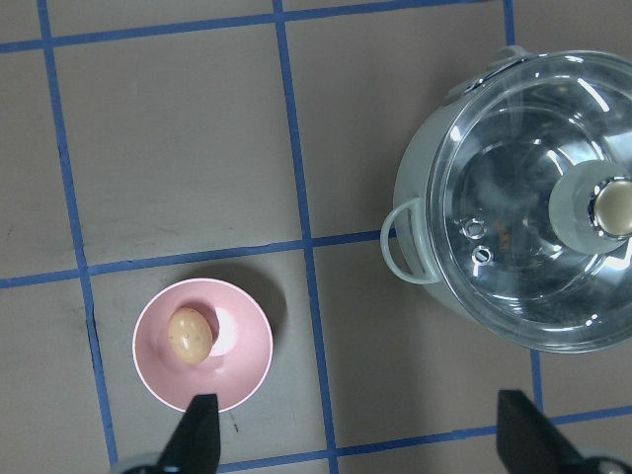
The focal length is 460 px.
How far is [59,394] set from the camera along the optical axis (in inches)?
19.45

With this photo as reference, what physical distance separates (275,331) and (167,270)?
13.4cm

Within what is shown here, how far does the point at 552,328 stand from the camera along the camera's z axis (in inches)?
14.80

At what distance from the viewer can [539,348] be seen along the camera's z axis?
1.215ft

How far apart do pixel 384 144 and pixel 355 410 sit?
295mm

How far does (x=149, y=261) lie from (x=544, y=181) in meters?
0.418

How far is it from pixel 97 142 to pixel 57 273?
14.5 centimetres

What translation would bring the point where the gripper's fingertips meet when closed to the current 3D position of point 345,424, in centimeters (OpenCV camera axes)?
(1.6, 15.2, 35.0)

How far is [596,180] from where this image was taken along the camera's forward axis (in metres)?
0.321

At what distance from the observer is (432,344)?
50.8cm

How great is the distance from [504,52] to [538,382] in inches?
14.08

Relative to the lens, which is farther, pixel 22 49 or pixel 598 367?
pixel 598 367

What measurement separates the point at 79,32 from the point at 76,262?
239 mm

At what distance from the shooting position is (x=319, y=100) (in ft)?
1.587

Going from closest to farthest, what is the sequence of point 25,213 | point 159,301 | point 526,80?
point 526,80 → point 159,301 → point 25,213

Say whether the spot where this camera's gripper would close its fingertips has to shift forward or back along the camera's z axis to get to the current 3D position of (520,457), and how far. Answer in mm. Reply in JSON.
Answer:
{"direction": "back", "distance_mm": 32}

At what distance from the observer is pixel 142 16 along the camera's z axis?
0.470 m

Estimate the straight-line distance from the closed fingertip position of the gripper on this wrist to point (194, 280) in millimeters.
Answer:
308

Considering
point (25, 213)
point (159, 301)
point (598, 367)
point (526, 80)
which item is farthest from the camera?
point (598, 367)

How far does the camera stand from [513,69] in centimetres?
35.9

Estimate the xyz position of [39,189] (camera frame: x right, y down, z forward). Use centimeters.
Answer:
(-29.5, -4.9, 47.8)

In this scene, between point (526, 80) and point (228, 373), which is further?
point (228, 373)

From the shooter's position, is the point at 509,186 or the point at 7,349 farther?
the point at 7,349

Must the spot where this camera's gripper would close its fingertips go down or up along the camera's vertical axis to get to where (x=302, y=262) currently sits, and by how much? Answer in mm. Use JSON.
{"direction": "up", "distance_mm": 30}

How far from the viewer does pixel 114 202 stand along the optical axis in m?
0.483

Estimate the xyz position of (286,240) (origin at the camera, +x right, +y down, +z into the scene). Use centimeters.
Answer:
(-3.6, 0.5, 49.4)

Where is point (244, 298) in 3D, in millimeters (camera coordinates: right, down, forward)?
(-76, 63, 457)
